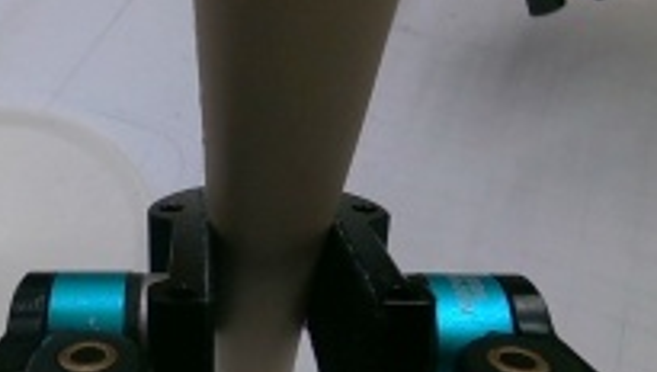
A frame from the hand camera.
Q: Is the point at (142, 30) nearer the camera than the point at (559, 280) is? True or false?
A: false
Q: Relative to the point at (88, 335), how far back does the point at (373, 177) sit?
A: around 315 mm
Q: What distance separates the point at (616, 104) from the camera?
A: around 433 mm
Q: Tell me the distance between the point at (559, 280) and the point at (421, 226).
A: around 68 mm
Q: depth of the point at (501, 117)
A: around 420 mm
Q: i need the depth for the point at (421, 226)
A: around 369 mm
